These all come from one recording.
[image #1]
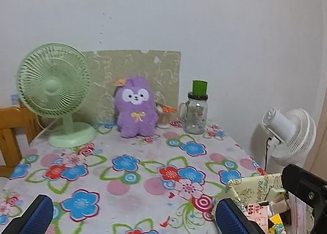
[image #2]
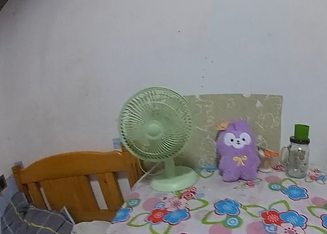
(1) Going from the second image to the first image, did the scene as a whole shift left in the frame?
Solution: yes
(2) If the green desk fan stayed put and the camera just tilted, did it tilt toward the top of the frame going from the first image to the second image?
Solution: yes
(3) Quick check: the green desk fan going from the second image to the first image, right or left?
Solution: left
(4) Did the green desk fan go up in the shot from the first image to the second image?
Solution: no
